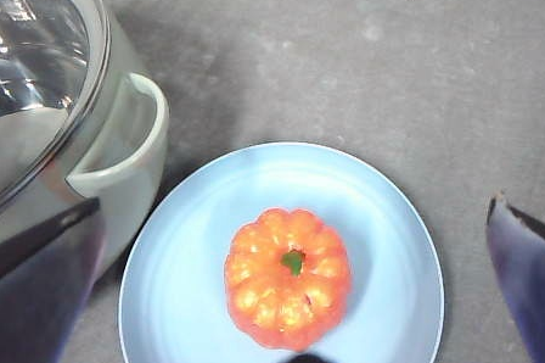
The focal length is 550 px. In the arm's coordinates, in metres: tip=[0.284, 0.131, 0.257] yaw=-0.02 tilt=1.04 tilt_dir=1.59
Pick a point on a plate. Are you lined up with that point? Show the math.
Plate: at (184, 346)
Where the gripper would land if it went straight down: below the image
Offset right in the image ≈ -0.080 m
Offset up in the image ≈ 0.030 m
Image right, in the arm's axes = (cos(yaw), sin(yaw)) = (cos(-0.02), sin(-0.02)) = (1.000, -0.020)
Image up, in the arm's axes = (-sin(yaw), cos(yaw)) = (0.020, 1.000)
Move = offset right * image right + offset up * image up = -0.080 * (1.000, -0.020) + 0.030 * (0.020, 1.000) = (-0.079, 0.032) m
Goal = tip + move = (0.284, 0.131) + (-0.079, 0.032) = (0.205, 0.163) m
Distance to move = sqrt((-0.079)^2 + 0.032^2) = 0.085 m
Lined up (within 0.02 m)? 0.085 >= 0.02, so no
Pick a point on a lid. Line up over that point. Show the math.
Lid: at (5, 35)
Where the gripper would land if it went straight down: below the image
Offset right in the image ≈ -0.219 m
Offset up in the image ≈ 0.222 m
Image right, in the arm's axes = (cos(yaw), sin(yaw)) = (cos(-0.02), sin(-0.02)) = (1.000, -0.020)
Image up, in the arm's axes = (-sin(yaw), cos(yaw)) = (0.020, 1.000)
Move = offset right * image right + offset up * image up = -0.219 * (1.000, -0.020) + 0.222 * (0.020, 1.000) = (-0.215, 0.226) m
Goal = tip + move = (0.284, 0.131) + (-0.215, 0.226) = (0.069, 0.357) m
Distance to move = sqrt((-0.215)^2 + 0.226^2) = 0.312 m
Lined up before moving (within 0.02 m)? 0.312 >= 0.02, so no
